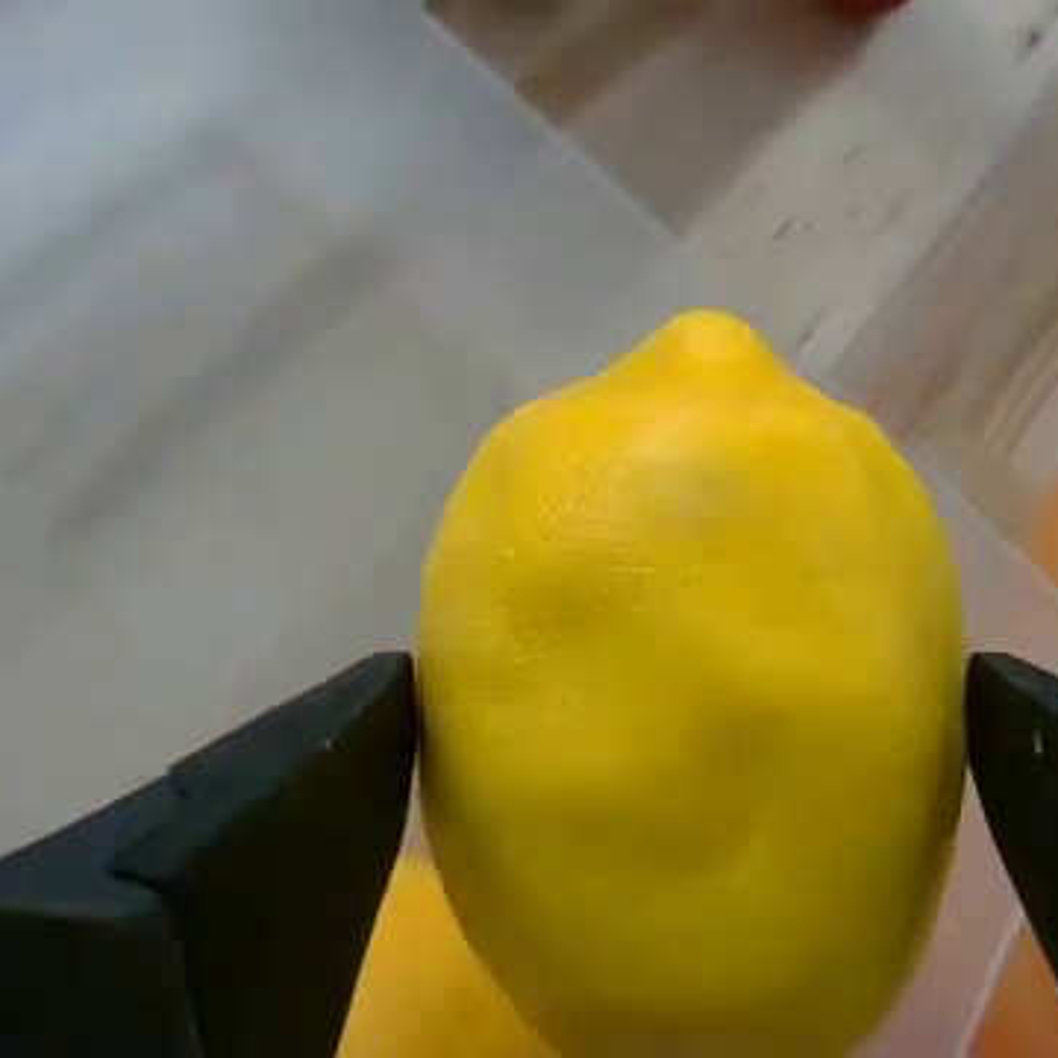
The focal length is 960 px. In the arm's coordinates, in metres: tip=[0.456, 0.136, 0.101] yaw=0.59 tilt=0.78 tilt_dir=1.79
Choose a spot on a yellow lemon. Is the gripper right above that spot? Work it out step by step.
Yellow lemon: pixel (692, 677)
Where the gripper would land: (702, 702)
Error right in the image ≈ -0.010 m
Error up in the image ≈ -0.002 m
Image right, in the arm's axes = (cos(yaw), sin(yaw)) = (cos(0.59), sin(0.59)) = (0.831, 0.556)
Image up, in the arm's axes = (-sin(yaw), cos(yaw)) = (-0.556, 0.831)
Move = error right × image right + error up × image up = -0.010 × (0.831, 0.556) + (-0.002) × (-0.556, 0.831) = (-0.007, -0.007) m
New position = tip + move = (0.456, 0.136) + (-0.007, -0.007) = (0.449, 0.129) m
Distance to move = √((-0.007)² + (-0.007)²) = 0.010 m
Lined up (within 0.02 m)? 0.010 < 0.02, so yes
